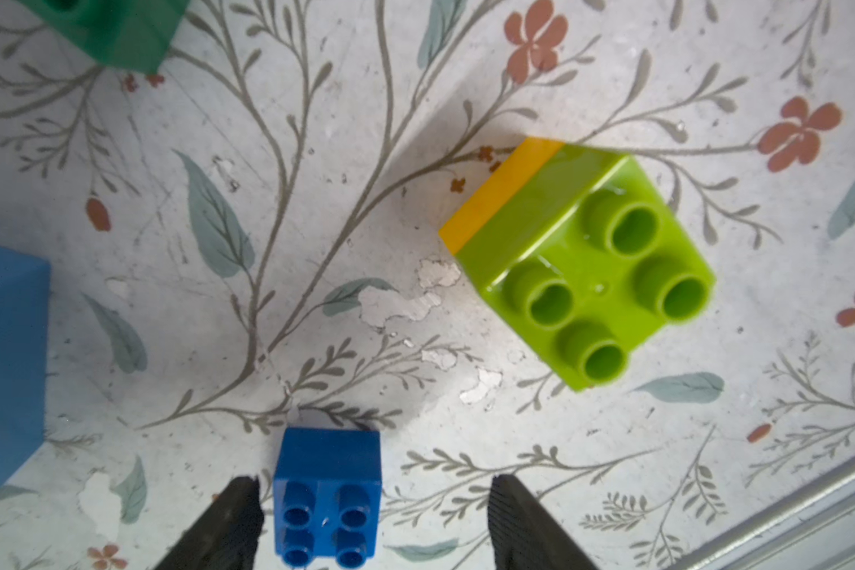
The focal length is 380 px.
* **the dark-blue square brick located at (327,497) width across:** 3.0 cm
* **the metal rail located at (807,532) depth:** 13.9 cm
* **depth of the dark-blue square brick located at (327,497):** 10.7 cm
